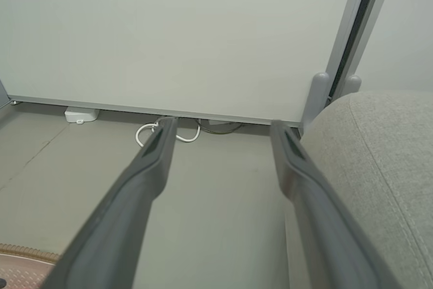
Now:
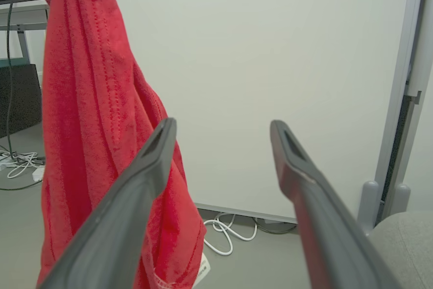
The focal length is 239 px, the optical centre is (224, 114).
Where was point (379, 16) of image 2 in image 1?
out of view
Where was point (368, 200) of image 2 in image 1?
[316, 93]
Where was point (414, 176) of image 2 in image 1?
[367, 67]
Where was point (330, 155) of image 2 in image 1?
[281, 43]
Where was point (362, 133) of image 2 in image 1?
[319, 12]
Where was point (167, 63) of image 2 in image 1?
out of view
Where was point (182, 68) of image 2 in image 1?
out of view
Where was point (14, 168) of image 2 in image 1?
out of view
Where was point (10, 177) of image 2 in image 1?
out of view
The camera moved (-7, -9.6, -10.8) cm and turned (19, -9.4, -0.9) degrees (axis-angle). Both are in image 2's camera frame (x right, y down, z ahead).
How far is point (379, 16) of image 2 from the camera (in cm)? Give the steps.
Same point in image 1: out of view, so can't triangulate
Depth: about 55.1 cm
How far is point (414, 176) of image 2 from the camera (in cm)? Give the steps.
Same point in image 1: (367, 67)
Lens distortion: too large to triangulate
Depth: about 63.7 cm
